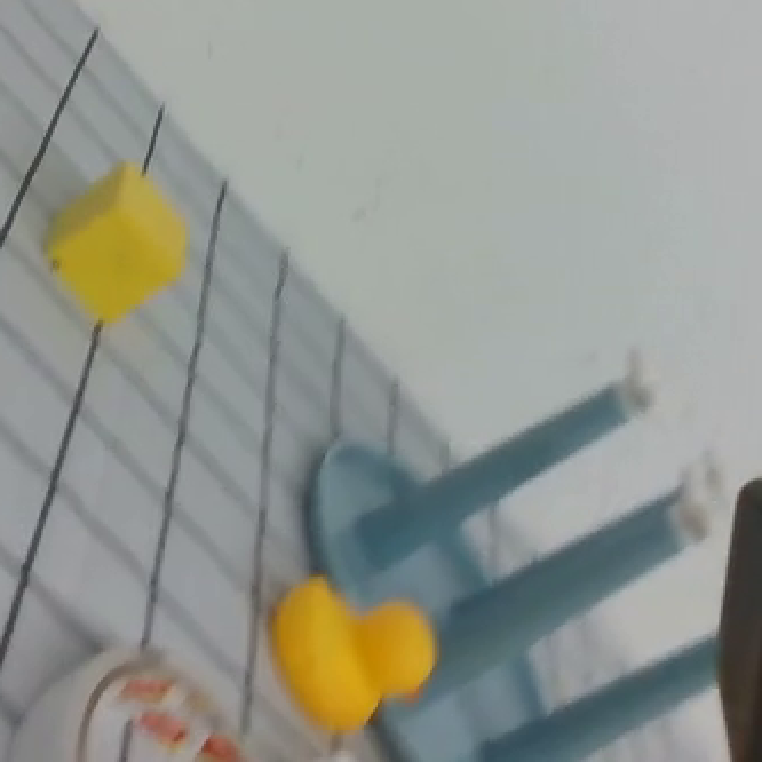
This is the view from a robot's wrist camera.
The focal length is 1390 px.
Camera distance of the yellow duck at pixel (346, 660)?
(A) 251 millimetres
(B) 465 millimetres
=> B
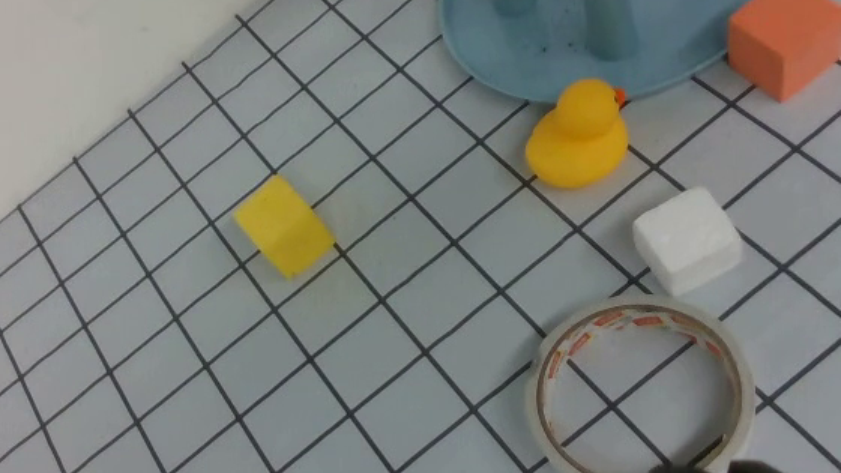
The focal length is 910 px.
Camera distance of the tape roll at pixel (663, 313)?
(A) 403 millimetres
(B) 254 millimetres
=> A
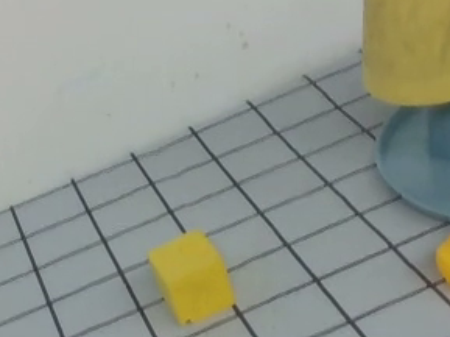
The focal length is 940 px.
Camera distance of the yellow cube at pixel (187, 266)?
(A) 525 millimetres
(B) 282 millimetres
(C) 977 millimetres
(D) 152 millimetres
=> A
